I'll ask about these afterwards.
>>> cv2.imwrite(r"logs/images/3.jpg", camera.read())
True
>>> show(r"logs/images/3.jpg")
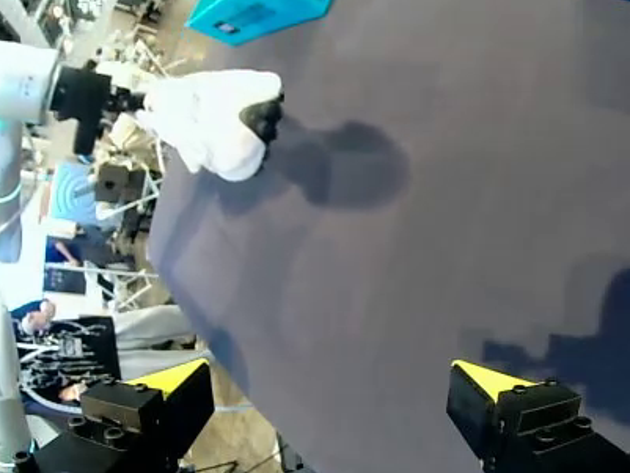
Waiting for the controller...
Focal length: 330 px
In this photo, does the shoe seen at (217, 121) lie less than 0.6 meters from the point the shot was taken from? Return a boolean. true
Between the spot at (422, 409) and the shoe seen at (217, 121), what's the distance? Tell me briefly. Straight line: 0.318 meters.
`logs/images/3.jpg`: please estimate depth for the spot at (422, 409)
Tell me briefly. Somewhere near 0.278 meters.
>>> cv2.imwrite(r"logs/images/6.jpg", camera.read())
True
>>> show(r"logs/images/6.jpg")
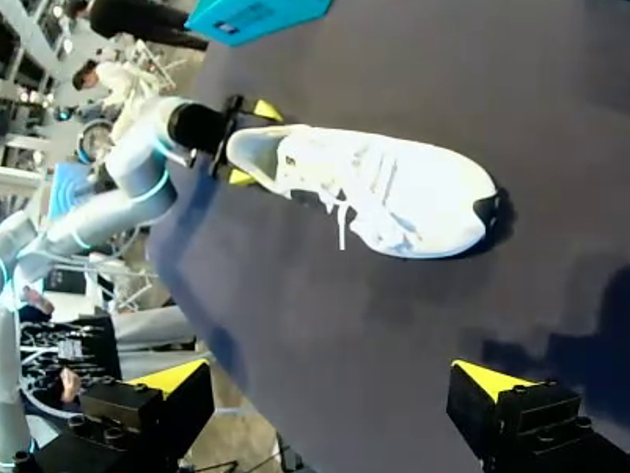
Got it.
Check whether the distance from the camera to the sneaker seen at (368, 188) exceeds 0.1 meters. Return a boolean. true
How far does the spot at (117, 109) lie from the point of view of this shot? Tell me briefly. Close to 2.288 meters.
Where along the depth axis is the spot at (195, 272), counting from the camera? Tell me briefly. About 0.668 meters.
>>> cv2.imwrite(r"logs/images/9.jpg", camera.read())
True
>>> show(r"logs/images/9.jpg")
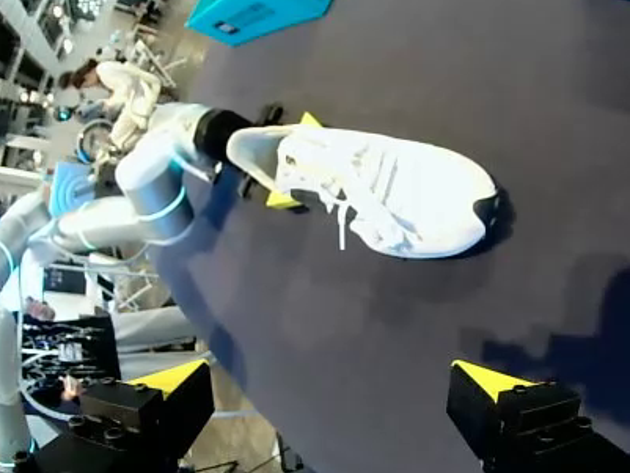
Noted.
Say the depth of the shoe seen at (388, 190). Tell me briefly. Maybe 0.262 meters.
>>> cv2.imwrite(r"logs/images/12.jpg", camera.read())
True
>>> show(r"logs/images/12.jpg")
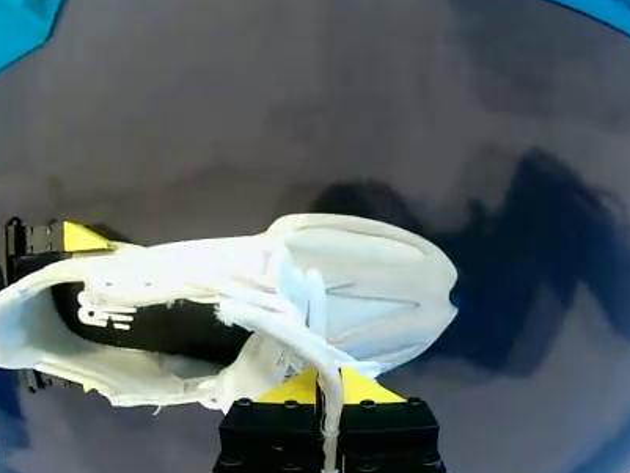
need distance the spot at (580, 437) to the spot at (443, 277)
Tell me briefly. Straight line: 0.303 meters.
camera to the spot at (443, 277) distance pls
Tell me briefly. Depth: 0.166 meters.
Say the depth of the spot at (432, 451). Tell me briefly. About 0.069 meters from the camera.
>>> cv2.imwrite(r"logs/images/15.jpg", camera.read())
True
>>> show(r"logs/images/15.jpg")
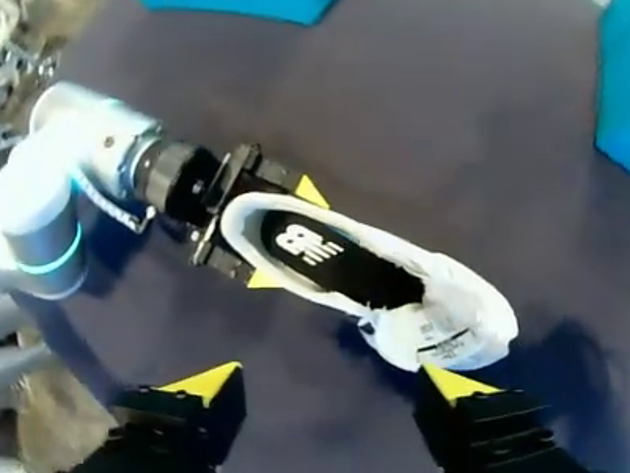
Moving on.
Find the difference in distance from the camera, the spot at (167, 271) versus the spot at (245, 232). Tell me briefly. Depth difference is 0.111 meters.
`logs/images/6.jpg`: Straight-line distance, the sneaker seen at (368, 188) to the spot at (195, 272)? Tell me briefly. I get 0.511 meters.
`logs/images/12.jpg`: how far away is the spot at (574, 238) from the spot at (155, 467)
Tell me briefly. Close to 0.435 meters.
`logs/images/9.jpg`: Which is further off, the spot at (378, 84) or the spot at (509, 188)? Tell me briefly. The spot at (378, 84) is more distant.
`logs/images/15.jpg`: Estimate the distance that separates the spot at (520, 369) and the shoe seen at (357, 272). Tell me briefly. 0.224 meters
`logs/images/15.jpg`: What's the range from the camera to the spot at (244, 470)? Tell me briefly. The camera is 0.341 meters from the spot at (244, 470).
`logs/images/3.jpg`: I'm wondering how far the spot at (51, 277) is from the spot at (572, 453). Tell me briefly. I get 5.739 meters.
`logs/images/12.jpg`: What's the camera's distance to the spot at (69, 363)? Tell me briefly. Maybe 0.155 meters.
